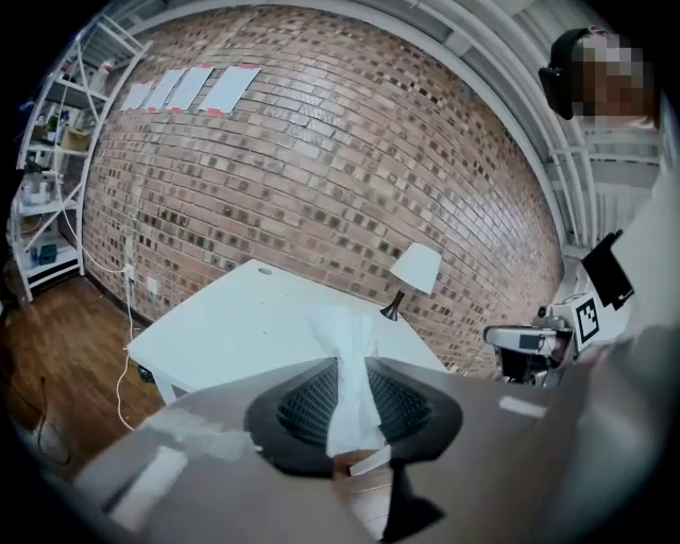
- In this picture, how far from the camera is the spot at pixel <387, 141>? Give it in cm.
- 60.2 centimeters
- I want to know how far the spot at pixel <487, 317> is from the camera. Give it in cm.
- 108.8 centimeters
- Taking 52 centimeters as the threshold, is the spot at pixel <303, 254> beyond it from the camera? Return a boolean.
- true
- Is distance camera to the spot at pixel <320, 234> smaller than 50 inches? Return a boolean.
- true
